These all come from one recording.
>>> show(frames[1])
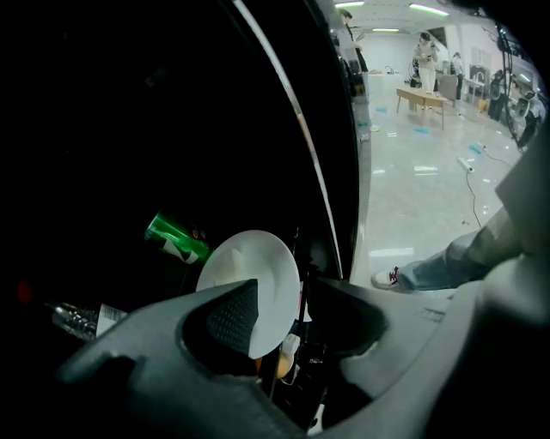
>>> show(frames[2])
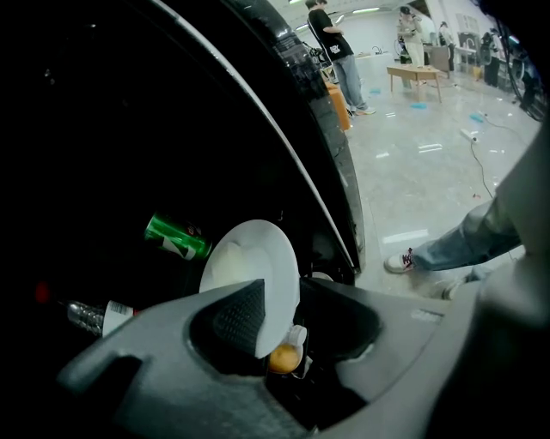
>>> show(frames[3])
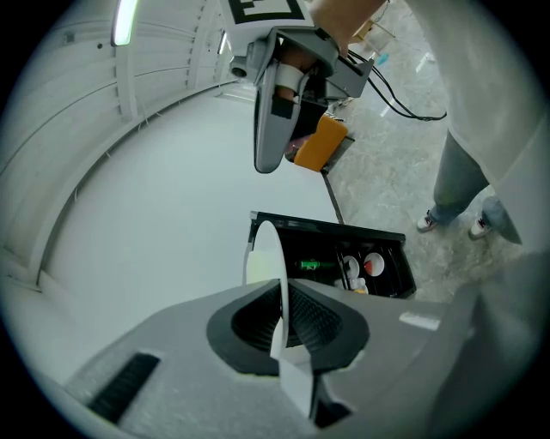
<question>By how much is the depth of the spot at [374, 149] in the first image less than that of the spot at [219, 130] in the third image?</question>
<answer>34.5 cm</answer>
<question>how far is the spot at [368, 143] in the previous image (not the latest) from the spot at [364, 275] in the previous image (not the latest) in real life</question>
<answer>112.4 cm</answer>
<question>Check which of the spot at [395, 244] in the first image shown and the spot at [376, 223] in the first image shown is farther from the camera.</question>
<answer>the spot at [376, 223] in the first image shown</answer>
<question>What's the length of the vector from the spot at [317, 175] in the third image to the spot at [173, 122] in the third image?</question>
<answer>209.4 cm</answer>
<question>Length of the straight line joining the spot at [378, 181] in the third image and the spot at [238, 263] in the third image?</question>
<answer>129.1 cm</answer>
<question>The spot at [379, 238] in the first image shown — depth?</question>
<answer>65.5 cm</answer>
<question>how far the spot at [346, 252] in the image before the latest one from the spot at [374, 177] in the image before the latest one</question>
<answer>77.8 cm</answer>
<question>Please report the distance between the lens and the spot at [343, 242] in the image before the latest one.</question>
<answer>27.1 cm</answer>
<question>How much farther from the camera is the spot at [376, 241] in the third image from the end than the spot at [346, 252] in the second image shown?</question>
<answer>32.6 cm</answer>
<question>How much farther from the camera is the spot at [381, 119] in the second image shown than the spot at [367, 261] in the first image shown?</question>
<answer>37.0 cm</answer>
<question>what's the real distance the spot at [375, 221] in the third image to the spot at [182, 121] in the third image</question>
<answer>255.3 cm</answer>
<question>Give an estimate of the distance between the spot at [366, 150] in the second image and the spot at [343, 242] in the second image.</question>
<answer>111.9 cm</answer>
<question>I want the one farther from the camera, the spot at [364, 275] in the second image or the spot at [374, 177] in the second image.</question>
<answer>the spot at [374, 177] in the second image</answer>
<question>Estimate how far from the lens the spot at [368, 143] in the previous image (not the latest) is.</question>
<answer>93.8 cm</answer>
